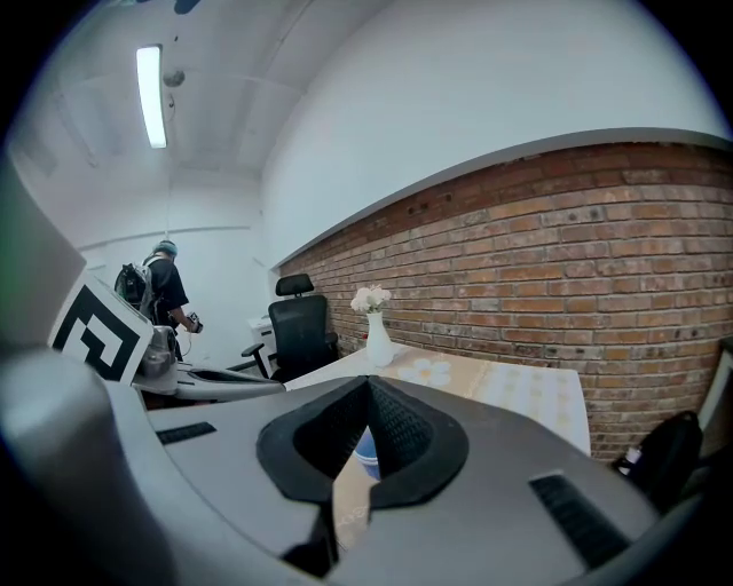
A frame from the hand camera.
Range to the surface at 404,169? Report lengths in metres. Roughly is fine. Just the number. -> 0.6
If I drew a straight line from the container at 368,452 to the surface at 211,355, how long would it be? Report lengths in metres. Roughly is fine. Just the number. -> 2.9
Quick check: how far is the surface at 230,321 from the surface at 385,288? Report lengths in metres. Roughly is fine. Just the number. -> 2.5
